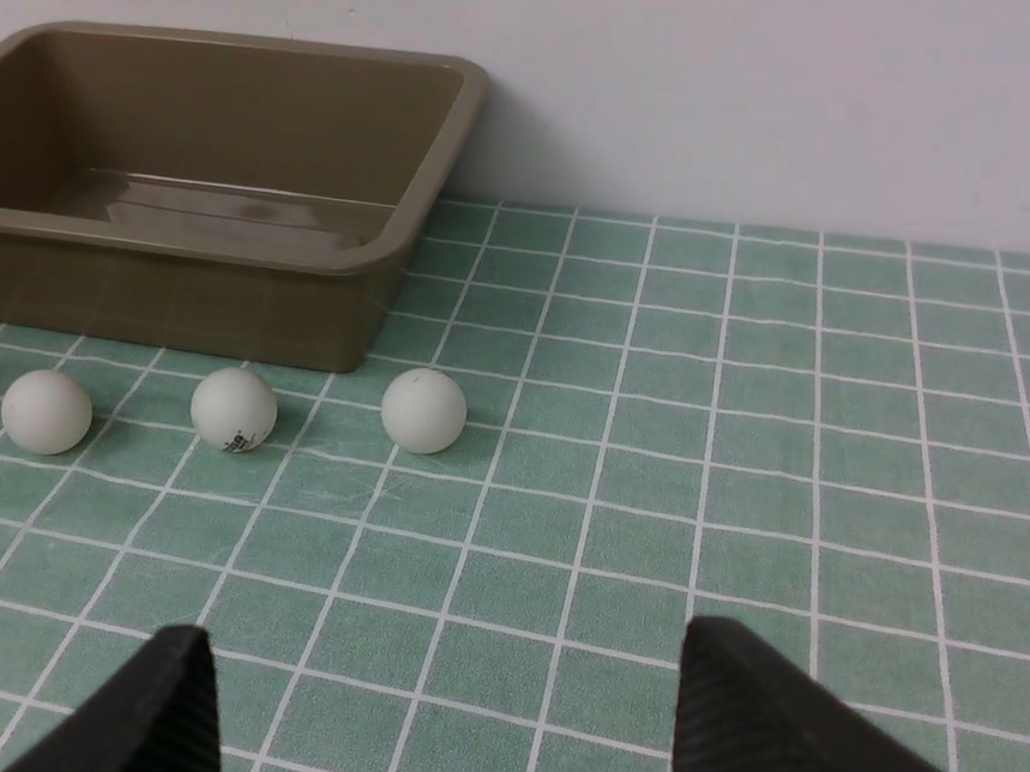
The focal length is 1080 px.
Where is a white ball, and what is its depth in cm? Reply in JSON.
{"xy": [420, 402], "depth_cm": 49.6}
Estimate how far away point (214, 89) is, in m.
0.673
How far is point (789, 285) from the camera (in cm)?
61.4
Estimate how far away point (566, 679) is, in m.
0.421
